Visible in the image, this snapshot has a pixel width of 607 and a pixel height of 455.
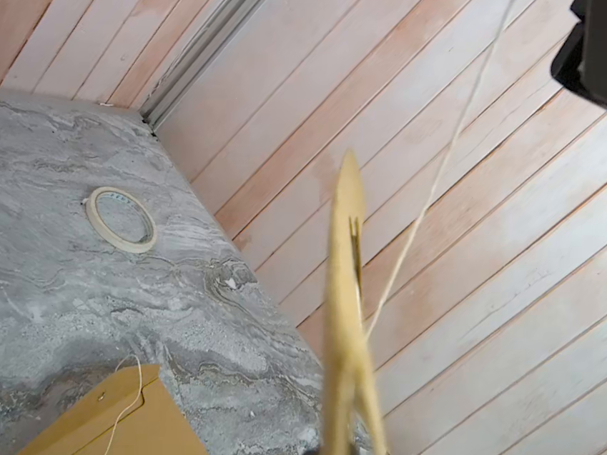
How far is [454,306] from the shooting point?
76.3 cm

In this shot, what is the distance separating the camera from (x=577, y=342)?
71.0 cm

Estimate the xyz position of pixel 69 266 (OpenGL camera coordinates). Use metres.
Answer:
(-0.235, -0.035, -0.506)

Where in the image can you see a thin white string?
(461, 121)

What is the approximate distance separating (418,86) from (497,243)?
0.849 feet

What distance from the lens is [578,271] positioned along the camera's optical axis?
69.7 centimetres

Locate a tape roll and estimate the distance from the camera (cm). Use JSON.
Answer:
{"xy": [122, 218], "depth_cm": 61.0}

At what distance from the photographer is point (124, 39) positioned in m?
0.701

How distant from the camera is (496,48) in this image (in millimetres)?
690

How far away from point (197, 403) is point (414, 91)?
516 millimetres

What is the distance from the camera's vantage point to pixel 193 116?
850 millimetres

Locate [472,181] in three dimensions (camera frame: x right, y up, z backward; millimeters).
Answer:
(264, 68, -729)

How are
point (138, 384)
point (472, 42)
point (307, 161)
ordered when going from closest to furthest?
point (138, 384) < point (472, 42) < point (307, 161)

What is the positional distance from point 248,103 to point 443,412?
57.8cm

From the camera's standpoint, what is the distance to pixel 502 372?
0.751 metres

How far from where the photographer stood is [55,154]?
0.594m

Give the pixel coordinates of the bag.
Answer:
(342, 275)

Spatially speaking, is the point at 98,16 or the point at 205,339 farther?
the point at 98,16

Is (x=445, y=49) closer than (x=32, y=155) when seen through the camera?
No

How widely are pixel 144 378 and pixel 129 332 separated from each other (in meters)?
0.061
